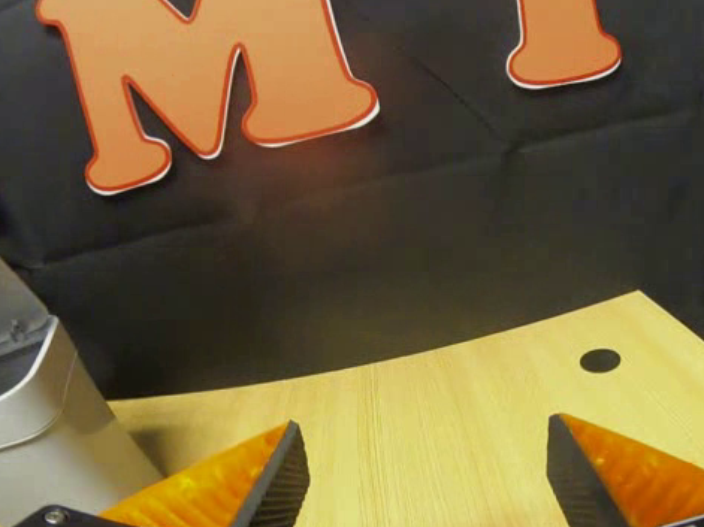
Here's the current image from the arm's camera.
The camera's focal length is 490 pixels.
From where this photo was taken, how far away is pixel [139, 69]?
Roughly 43.7 cm from the viewpoint.

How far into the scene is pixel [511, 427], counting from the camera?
44.6 cm or so.

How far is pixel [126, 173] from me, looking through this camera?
48.8 cm, roughly.

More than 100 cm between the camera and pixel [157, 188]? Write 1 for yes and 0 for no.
0

